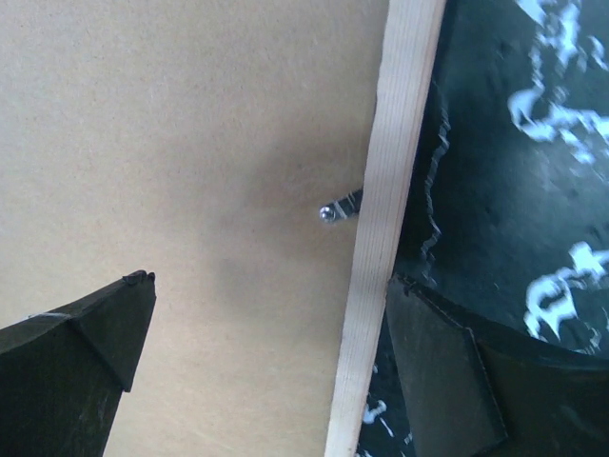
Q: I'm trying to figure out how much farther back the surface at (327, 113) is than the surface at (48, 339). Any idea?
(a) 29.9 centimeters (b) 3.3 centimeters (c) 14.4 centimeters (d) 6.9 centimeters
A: (d)
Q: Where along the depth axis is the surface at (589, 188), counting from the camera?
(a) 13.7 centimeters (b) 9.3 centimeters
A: (a)
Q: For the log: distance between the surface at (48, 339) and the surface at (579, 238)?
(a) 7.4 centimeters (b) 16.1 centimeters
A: (b)
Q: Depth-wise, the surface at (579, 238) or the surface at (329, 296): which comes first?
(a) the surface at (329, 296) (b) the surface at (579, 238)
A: (b)
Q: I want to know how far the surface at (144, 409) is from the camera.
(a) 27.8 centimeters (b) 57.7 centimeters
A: (a)
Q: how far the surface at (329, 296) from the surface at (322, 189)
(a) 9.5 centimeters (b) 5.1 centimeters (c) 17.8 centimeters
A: (b)
